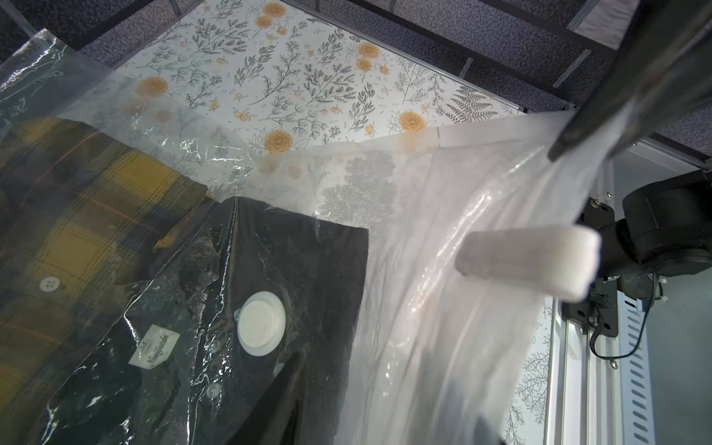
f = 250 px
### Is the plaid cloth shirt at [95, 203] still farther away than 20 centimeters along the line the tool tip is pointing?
No

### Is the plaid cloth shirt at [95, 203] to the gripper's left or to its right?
Going by the photo, left.

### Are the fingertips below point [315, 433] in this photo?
No.

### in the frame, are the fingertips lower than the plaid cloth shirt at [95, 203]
Yes.

